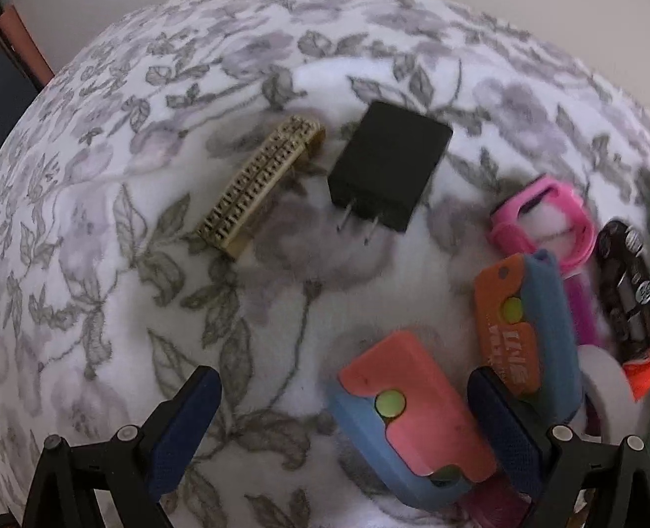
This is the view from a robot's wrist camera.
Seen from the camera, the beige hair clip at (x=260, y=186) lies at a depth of 13.2 cm.
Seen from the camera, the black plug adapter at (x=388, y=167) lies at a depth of 11.7 cm.
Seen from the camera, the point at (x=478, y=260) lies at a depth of 12.5 cm.
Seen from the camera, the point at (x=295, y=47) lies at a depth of 19.3 cm.
